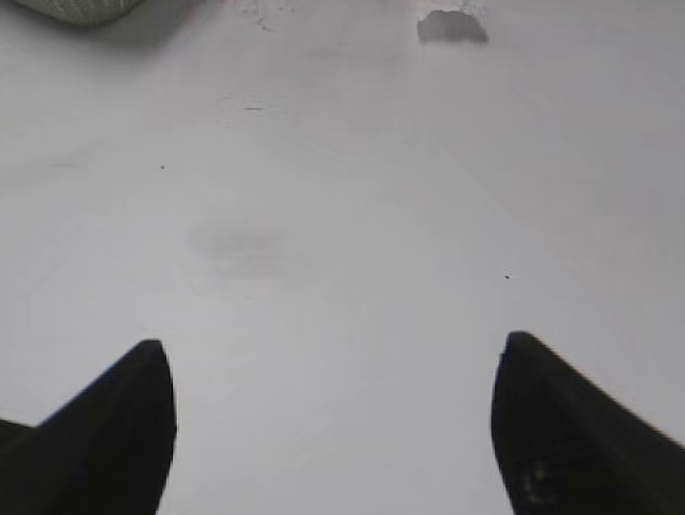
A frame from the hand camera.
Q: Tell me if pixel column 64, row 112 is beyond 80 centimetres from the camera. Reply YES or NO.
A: NO.
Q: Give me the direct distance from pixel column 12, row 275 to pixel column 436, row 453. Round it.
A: 22 centimetres.
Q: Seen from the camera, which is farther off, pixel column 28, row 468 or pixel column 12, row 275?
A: Pixel column 12, row 275.
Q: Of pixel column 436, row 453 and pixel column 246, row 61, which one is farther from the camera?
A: Pixel column 246, row 61.
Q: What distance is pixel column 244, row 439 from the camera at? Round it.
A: 29 centimetres.
